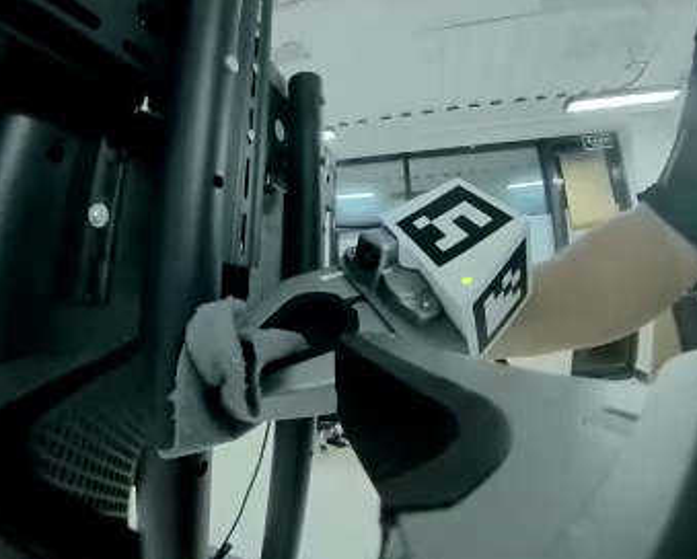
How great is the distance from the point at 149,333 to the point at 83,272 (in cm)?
8.5

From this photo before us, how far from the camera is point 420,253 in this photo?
188 mm

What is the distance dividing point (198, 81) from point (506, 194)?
13.512ft

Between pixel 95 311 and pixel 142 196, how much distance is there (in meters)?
0.104

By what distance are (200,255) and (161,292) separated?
0.103ft

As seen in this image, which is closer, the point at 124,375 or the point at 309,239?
the point at 124,375

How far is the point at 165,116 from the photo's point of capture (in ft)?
0.517

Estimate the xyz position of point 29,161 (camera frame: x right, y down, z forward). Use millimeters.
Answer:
(-207, -67, 124)

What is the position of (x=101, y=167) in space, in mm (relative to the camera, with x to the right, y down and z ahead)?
(-185, -78, 176)

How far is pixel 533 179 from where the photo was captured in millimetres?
3588

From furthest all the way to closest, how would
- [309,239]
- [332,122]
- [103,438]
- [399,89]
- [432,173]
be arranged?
[432,173], [332,122], [399,89], [309,239], [103,438]

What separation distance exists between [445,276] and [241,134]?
23.1cm

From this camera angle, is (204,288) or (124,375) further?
(204,288)

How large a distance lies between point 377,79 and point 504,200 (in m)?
2.108

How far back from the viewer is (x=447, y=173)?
378.4cm

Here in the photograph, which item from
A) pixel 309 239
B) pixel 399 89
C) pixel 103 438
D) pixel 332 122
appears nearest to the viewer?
pixel 103 438

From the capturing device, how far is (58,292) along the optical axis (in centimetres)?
16.0

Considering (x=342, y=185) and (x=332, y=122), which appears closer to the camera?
(x=332, y=122)

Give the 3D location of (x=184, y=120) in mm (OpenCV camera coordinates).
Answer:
(-99, -97, 156)

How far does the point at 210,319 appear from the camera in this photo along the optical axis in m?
0.146

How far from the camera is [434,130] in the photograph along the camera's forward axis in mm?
3443

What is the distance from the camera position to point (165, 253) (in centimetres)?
15.8

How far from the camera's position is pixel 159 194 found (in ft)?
0.520
